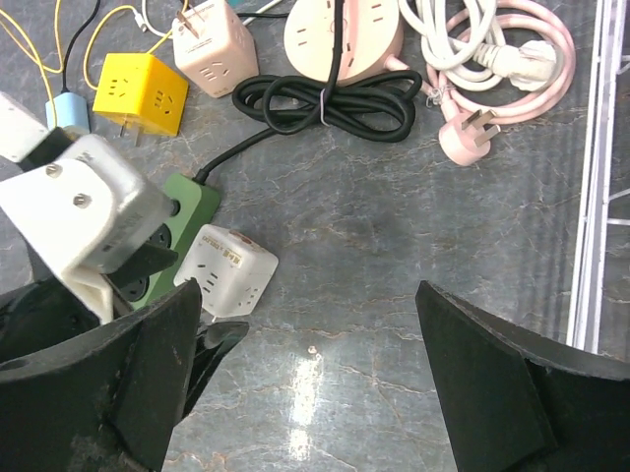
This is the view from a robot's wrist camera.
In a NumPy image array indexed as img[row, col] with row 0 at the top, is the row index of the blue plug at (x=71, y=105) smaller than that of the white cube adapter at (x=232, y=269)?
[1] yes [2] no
[1]
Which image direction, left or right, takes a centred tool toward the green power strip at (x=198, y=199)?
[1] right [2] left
[2]
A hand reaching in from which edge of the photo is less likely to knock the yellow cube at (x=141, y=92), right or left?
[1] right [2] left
[1]
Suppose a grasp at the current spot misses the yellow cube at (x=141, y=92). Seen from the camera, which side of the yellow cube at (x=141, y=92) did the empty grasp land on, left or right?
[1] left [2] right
[2]
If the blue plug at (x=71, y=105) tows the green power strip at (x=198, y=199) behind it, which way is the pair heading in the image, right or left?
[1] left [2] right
[1]
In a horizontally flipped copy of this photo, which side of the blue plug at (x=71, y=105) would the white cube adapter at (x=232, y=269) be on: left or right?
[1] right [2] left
[2]
